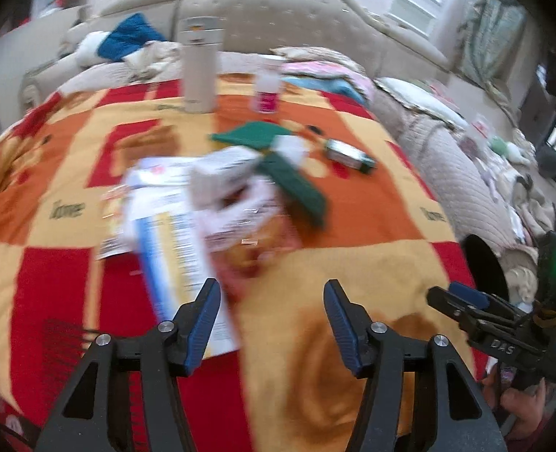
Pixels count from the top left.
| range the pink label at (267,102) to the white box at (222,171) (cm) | 24.6 |
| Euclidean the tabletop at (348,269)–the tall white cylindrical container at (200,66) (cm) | 34.4 |
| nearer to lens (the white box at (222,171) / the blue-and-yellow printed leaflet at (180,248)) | blue-and-yellow printed leaflet |
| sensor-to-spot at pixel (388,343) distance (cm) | 6.7 |
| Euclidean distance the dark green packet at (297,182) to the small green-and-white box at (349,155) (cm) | 12.5 |
